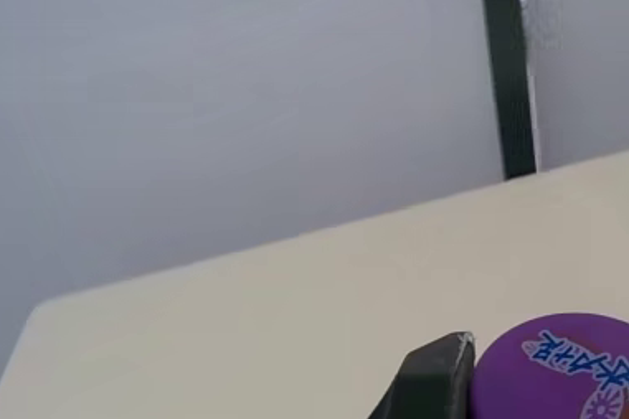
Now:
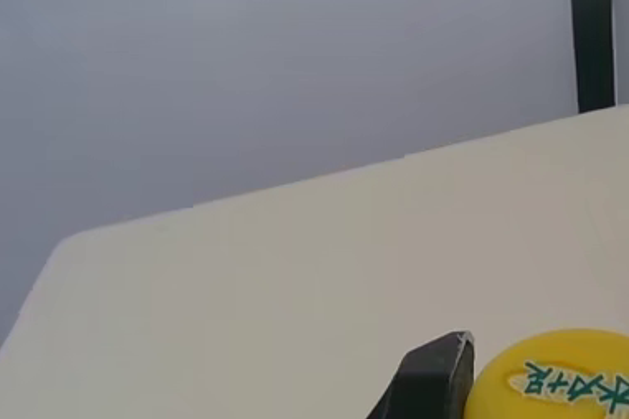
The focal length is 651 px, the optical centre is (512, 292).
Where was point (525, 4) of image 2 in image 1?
[455, 87]
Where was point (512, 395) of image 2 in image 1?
moved
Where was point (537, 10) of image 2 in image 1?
[466, 93]
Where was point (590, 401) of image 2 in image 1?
moved
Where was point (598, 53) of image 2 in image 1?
[520, 128]
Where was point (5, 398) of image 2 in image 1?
out of view
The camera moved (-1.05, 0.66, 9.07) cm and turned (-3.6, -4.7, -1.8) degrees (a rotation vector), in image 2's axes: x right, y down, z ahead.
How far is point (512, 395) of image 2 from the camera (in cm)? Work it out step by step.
In image 1: it moved, so can't triangulate
Depth: about 8.0 cm
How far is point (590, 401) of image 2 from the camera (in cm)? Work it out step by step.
In image 1: it moved, so can't triangulate
Depth: about 7.8 cm
